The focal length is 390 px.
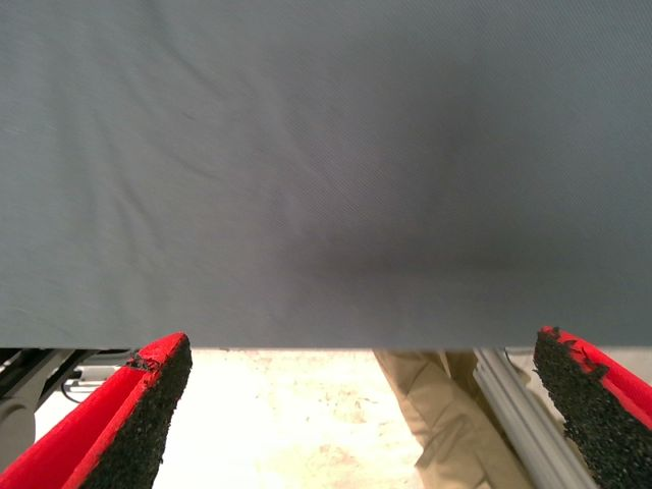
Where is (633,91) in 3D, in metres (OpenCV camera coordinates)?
(0.136, -0.067, 0.175)

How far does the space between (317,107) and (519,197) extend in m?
0.110

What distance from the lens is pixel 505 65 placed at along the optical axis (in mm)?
164

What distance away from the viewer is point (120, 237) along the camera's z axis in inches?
7.19

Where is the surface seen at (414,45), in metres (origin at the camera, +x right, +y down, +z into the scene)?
(0.033, -0.078, 0.157)

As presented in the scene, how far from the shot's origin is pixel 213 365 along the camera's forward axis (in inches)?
50.95

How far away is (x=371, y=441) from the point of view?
5.176 feet

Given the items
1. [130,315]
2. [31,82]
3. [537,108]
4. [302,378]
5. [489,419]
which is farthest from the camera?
[302,378]

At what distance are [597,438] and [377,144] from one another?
0.434 feet

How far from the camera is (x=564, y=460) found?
1.969 ft

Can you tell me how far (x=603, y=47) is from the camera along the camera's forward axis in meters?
0.164

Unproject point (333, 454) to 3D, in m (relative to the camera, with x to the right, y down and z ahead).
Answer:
(0.007, 0.879, 1.583)

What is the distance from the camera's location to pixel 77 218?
0.577 ft

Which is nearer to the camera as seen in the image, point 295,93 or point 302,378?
point 295,93

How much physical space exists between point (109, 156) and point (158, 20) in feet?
0.193

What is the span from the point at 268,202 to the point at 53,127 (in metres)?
0.092

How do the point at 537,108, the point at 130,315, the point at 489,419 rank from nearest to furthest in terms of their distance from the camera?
1. the point at 537,108
2. the point at 130,315
3. the point at 489,419

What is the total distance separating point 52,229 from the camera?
177 millimetres

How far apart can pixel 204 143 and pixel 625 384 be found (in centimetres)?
16.0

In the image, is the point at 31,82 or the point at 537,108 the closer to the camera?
the point at 31,82

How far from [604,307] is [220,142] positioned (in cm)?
24.3

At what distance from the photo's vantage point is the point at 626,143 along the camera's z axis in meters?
0.187
